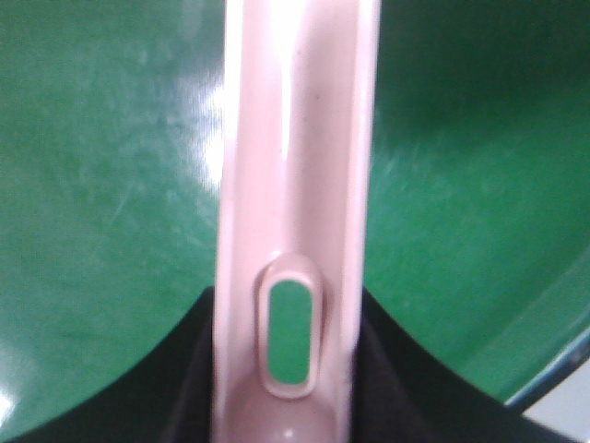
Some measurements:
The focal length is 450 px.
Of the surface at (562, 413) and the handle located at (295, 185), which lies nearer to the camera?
The handle located at (295, 185) is nearer the lens.
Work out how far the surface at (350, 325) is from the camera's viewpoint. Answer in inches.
It's about 3.6 inches away.
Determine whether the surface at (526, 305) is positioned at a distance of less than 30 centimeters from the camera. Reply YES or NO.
YES
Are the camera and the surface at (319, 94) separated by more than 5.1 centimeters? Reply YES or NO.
YES
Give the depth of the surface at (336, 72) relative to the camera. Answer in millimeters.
104 millimeters from the camera.
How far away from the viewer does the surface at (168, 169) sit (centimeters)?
Estimated at 21.5 centimeters.
